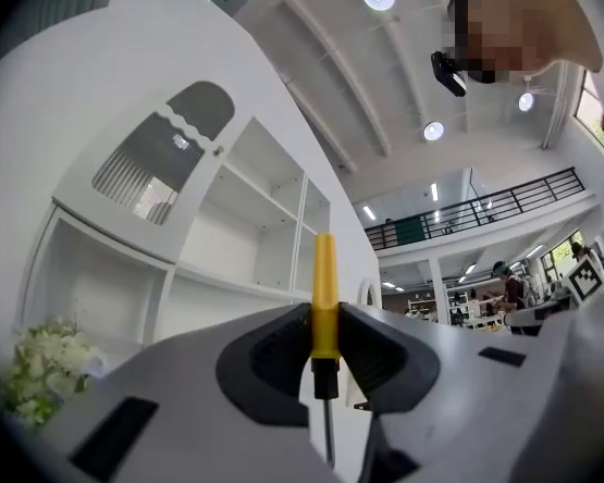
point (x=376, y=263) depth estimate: 95.1 in
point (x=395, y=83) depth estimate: 106.0 in
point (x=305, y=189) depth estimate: 31.9 in
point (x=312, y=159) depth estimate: 57.9 in
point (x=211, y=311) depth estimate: 24.0 in
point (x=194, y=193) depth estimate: 14.3 in
